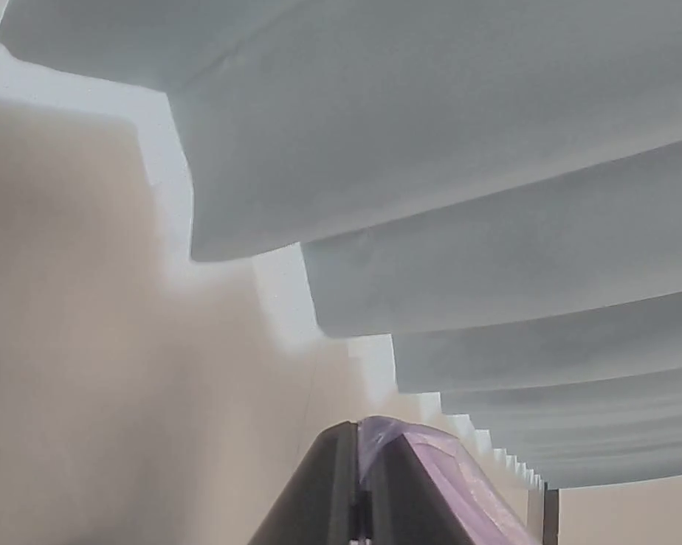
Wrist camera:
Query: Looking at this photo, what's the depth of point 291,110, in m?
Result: About 0.211 m.
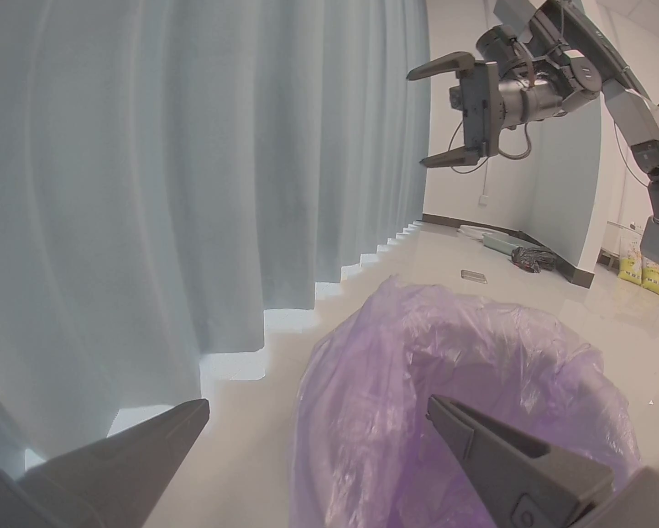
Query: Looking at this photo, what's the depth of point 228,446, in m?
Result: About 0.286 m.
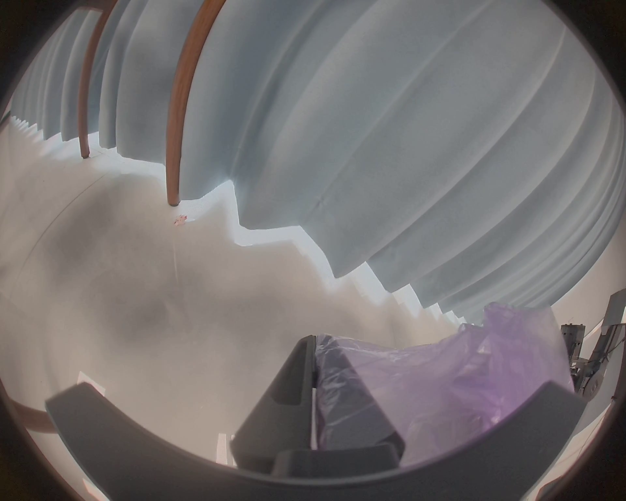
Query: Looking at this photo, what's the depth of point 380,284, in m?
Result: About 0.421 m.
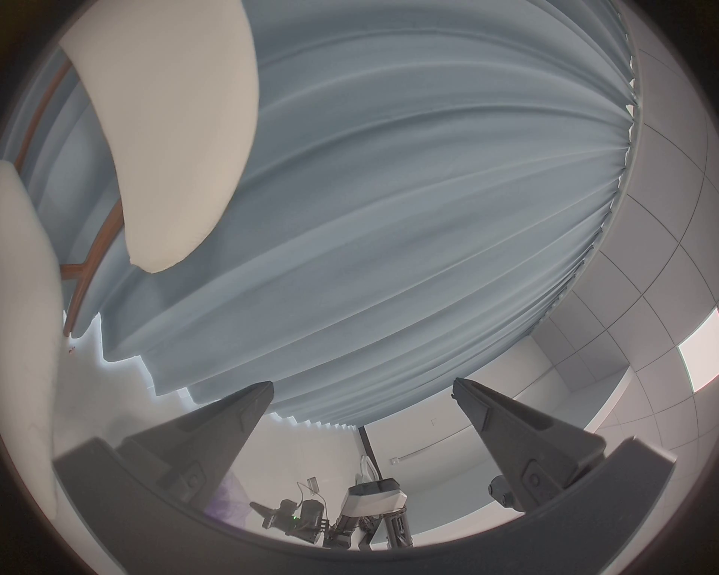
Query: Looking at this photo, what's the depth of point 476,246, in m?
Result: About 0.409 m.
